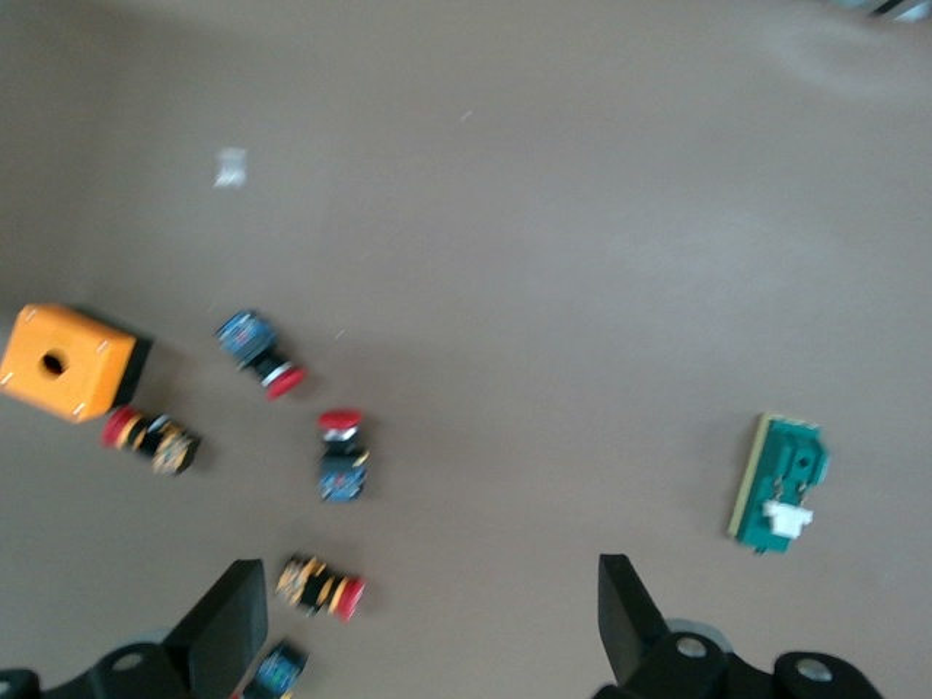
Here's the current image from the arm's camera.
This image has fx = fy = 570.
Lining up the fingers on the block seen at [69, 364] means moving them 322 mm left and 28 mm up.
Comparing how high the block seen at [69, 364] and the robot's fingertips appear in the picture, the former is higher.
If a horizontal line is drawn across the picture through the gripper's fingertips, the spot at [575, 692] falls below it.
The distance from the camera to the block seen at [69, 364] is 463 mm.
